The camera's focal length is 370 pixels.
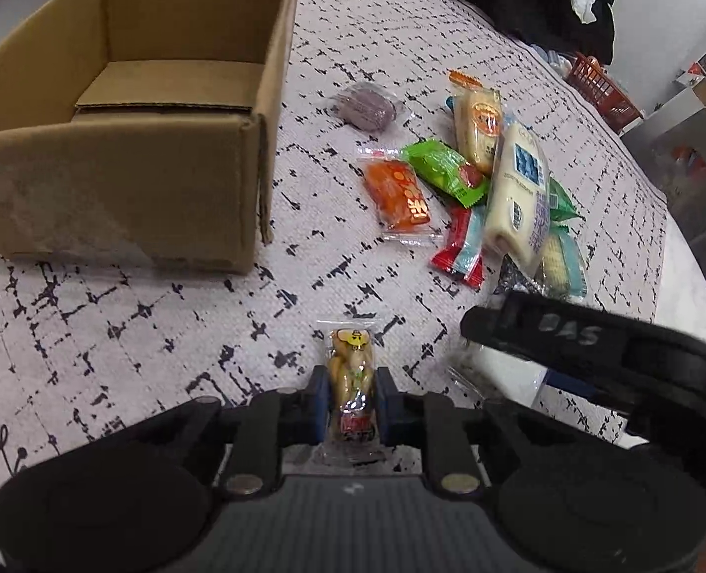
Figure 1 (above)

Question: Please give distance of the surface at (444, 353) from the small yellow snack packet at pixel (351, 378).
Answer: 6.9 cm

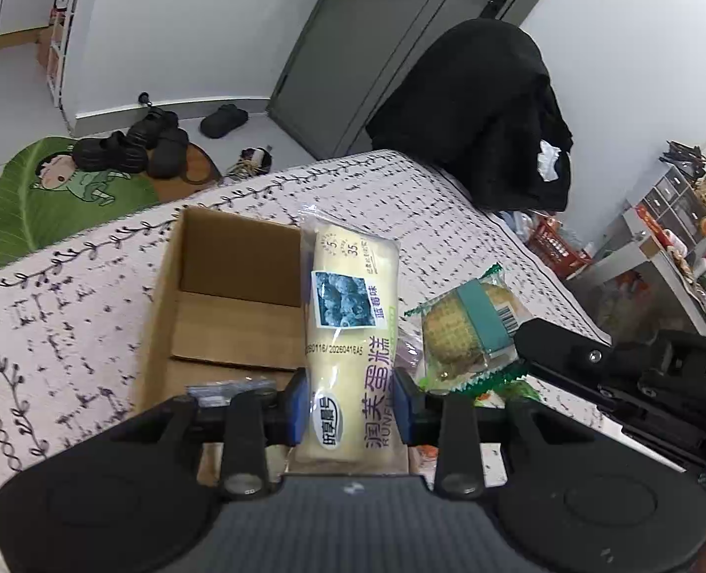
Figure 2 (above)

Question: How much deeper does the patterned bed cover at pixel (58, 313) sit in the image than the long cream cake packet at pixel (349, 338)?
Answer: 8.3 cm

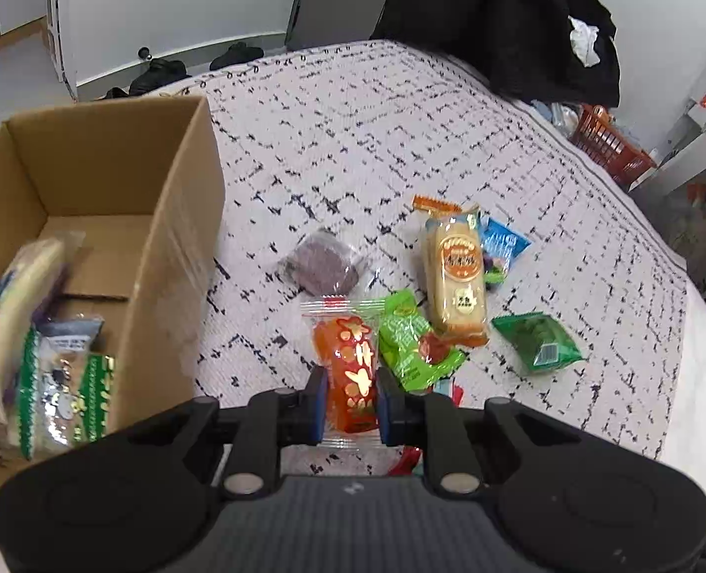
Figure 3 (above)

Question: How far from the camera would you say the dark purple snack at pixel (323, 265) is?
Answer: 22.6 cm

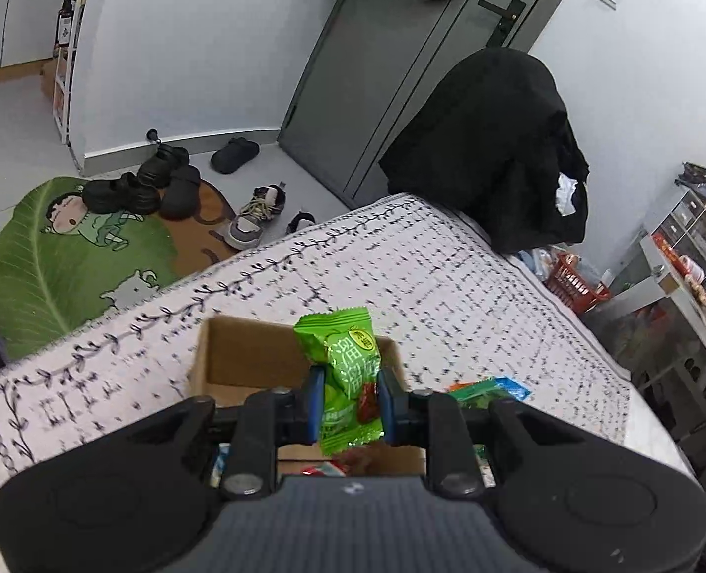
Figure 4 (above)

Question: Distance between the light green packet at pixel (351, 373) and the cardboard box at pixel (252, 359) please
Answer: 16.5 cm

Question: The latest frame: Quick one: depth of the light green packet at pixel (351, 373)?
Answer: 14.5 cm

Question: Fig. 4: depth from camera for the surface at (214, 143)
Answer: 133.0 cm

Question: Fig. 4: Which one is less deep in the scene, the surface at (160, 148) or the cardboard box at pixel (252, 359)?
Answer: the cardboard box at pixel (252, 359)

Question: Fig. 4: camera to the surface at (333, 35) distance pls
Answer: 126.2 cm

